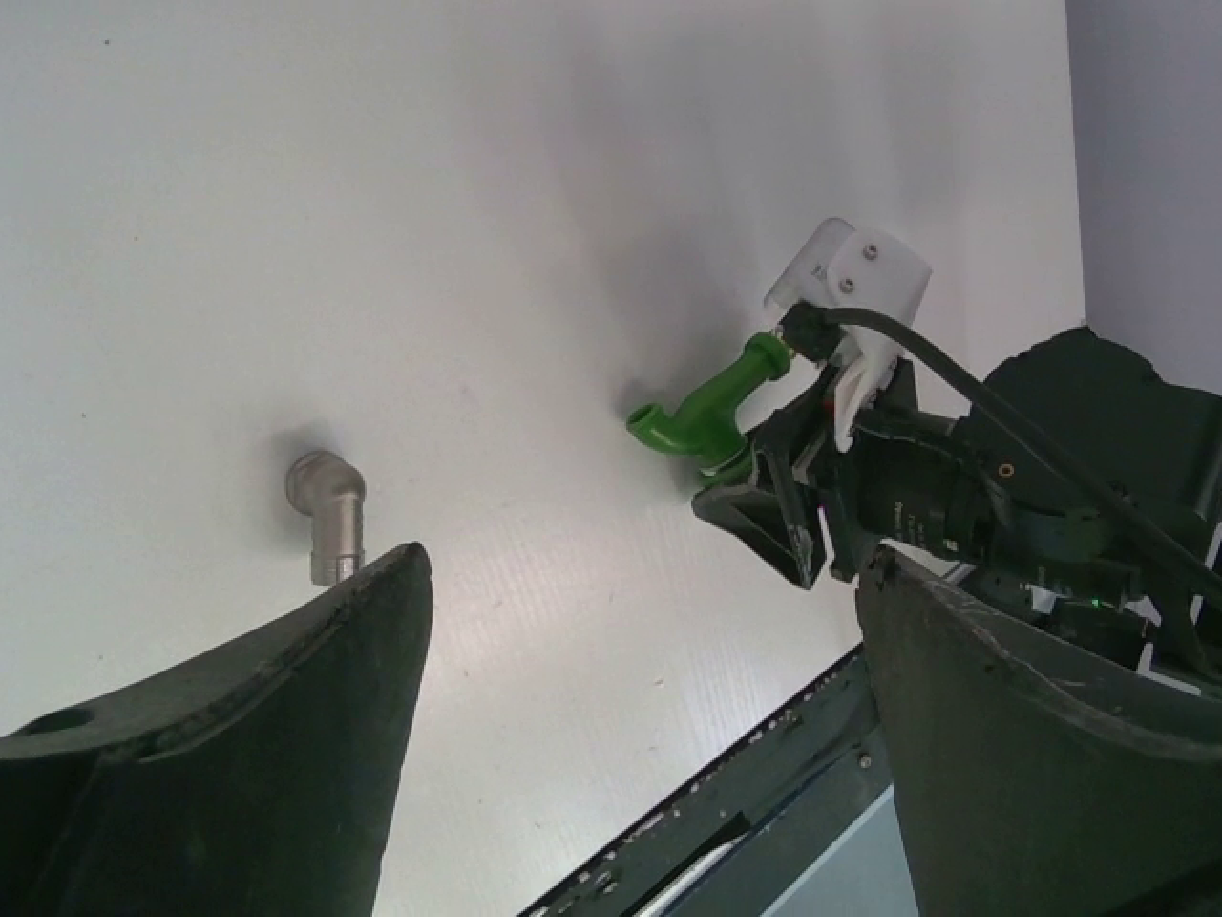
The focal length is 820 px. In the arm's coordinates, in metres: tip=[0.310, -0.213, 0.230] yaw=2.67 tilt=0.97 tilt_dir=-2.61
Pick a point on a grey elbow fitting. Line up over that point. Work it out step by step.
Grey elbow fitting: at (325, 488)
Going straight down, the gripper lands at: (310, 461)
Offset right in the picture ≈ 0.001 m
Offset up in the picture ≈ -0.009 m
Picture right, in the arm's axes = (cos(yaw), sin(yaw)) = (cos(2.67), sin(2.67)) = (-0.891, 0.454)
Picture up, in the arm's axes = (-sin(yaw), cos(yaw)) = (-0.454, -0.891)
Move = offset right * picture right + offset up * picture up = 0.001 * (-0.891, 0.454) + (-0.009) * (-0.454, -0.891) = (0.003, 0.008) m
New position = tip + move = (0.310, -0.213) + (0.003, 0.008) = (0.313, -0.205) m
Distance to move = sqrt(0.003^2 + 0.008^2) = 0.009 m
Lined up before the move (within 0.02 m)? 0.009 < 0.02, so yes
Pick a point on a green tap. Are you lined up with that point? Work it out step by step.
Green tap: at (697, 430)
Going straight down, the gripper lands at: (310, 461)
Offset right in the picture ≈ 0.183 m
Offset up in the picture ≈ 0.004 m
Picture right, in the arm's axes = (cos(yaw), sin(yaw)) = (cos(2.67), sin(2.67)) = (-0.891, 0.454)
Picture up, in the arm's axes = (-sin(yaw), cos(yaw)) = (-0.454, -0.891)
Move = offset right * picture right + offset up * picture up = 0.183 * (-0.891, 0.454) + 0.004 * (-0.454, -0.891) = (-0.165, 0.080) m
New position = tip + move = (0.310, -0.213) + (-0.165, 0.080) = (0.145, -0.133) m
Distance to move = sqrt((-0.165)^2 + 0.080^2) = 0.183 m
Lined up (within 0.02 m)? 0.183 >= 0.02, so no
